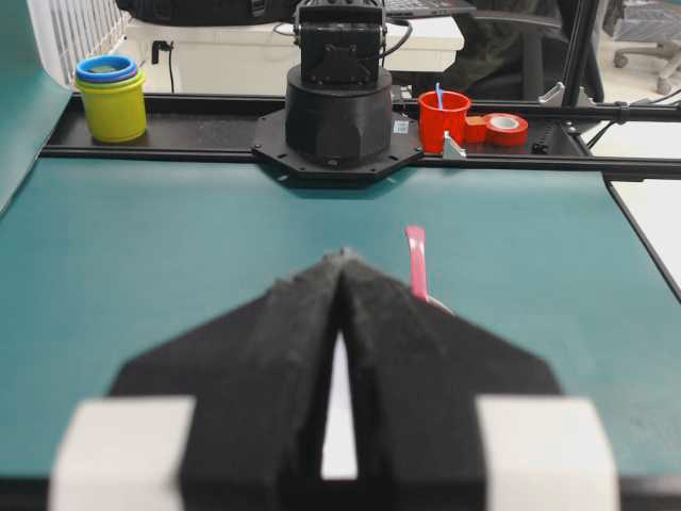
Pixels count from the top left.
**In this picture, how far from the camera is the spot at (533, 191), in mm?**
737 mm

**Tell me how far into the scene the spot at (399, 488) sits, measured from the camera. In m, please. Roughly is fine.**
0.06 m

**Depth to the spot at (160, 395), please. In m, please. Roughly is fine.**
0.07 m

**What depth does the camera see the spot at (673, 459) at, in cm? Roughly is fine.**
45 cm

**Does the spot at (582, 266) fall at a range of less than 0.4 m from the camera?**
no

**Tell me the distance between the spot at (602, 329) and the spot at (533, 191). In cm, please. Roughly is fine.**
23 cm

